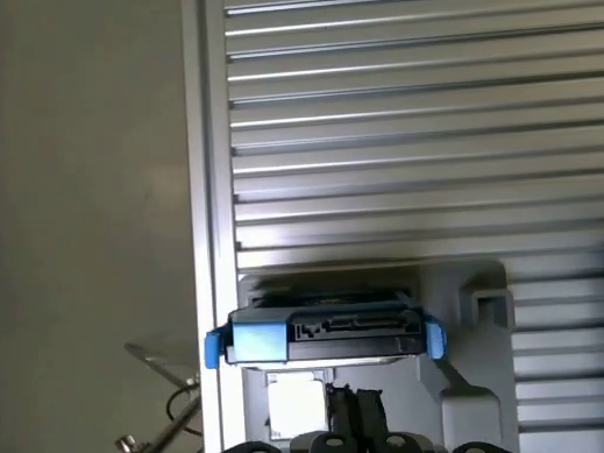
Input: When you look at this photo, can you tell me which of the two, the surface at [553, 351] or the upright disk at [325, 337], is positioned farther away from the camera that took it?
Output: The surface at [553, 351]
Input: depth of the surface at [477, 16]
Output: 37.5 centimetres
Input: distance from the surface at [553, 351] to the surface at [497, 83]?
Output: 22.1 centimetres
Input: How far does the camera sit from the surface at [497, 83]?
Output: 37.1 centimetres
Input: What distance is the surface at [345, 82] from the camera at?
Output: 38.4 centimetres
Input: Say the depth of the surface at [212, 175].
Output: 39.8 centimetres
